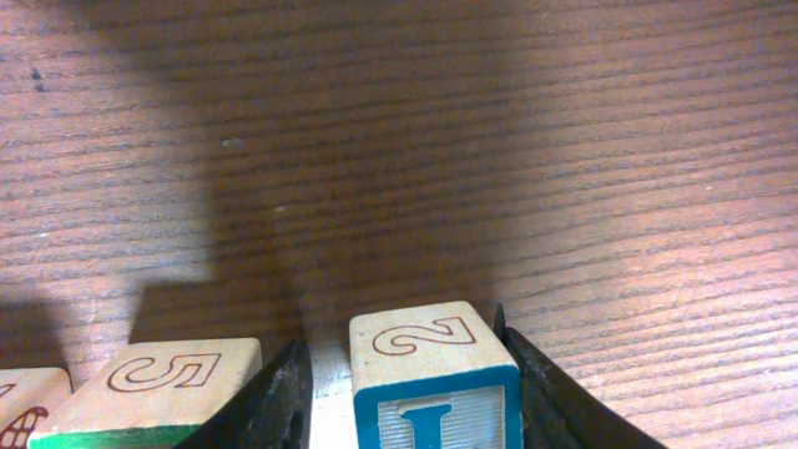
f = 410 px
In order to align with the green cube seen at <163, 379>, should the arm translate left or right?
left
